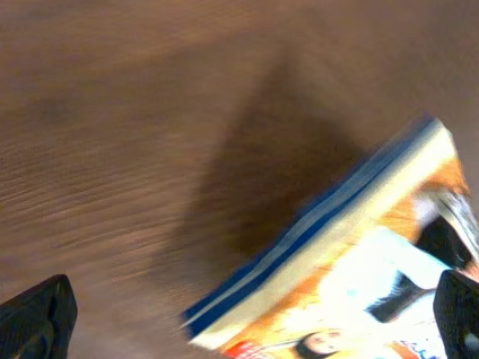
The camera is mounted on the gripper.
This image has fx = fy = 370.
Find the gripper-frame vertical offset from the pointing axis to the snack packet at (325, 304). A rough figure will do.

down: 3 cm

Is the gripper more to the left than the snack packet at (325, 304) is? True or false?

true

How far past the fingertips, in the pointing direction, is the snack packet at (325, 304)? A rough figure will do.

approx. 3 cm

